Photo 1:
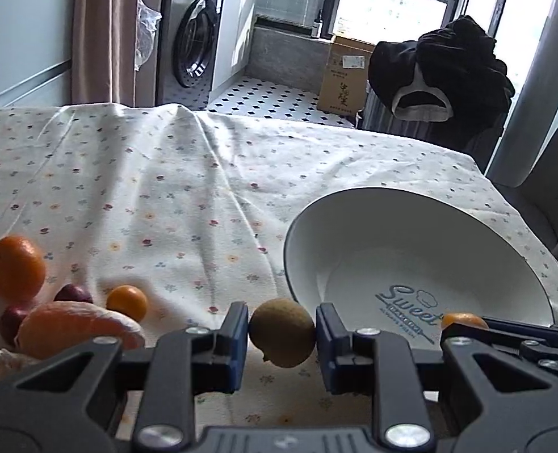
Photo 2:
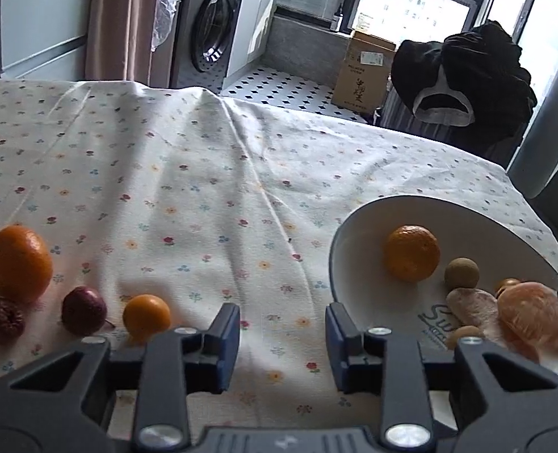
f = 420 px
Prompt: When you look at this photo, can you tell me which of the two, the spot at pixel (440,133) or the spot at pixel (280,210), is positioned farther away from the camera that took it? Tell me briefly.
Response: Probably the spot at pixel (440,133).

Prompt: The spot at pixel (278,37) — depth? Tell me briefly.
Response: The camera is 258.0 centimetres from the spot at pixel (278,37).

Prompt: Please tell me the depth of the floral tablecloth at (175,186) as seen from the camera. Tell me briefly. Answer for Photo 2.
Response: 32.2 centimetres, roughly.

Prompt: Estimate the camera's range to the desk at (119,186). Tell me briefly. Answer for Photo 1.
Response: 34.1 centimetres from the camera.

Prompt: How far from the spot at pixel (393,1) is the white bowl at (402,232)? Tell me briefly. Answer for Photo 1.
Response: 260.2 centimetres or so.

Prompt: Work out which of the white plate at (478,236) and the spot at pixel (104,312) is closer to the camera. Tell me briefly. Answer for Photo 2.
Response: I'd say the spot at pixel (104,312).

